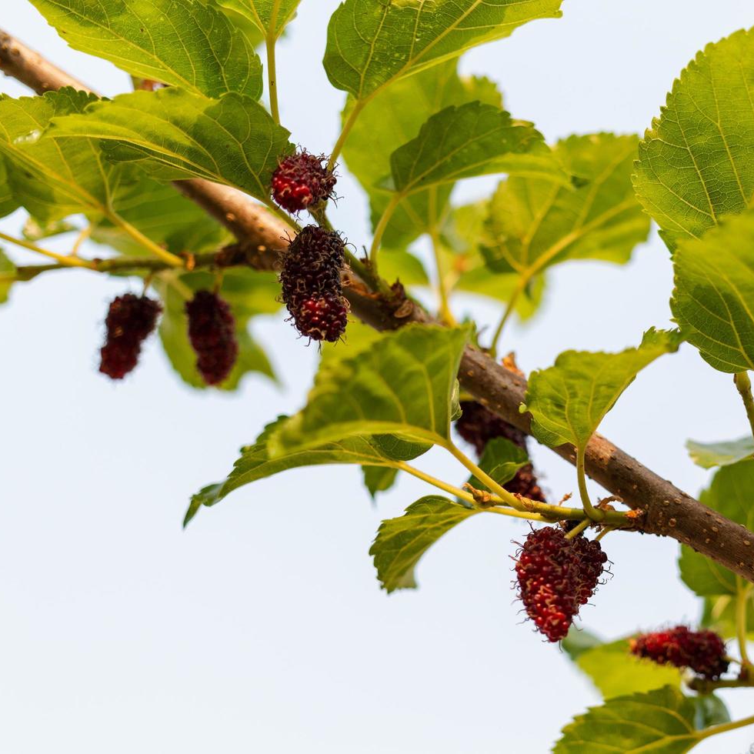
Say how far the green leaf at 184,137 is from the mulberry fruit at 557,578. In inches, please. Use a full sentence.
A straight line from the green leaf at 184,137 to the mulberry fruit at 557,578 would be 4.8 inches long.
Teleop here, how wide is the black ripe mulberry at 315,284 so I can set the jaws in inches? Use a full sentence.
The breadth of the black ripe mulberry at 315,284 is about 0.5 inches.
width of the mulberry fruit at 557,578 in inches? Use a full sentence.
From the image, the width of the mulberry fruit at 557,578 is estimated at 0.7 inches.
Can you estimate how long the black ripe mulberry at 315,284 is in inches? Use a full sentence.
The estimated length of the black ripe mulberry at 315,284 is 1.0 inches.
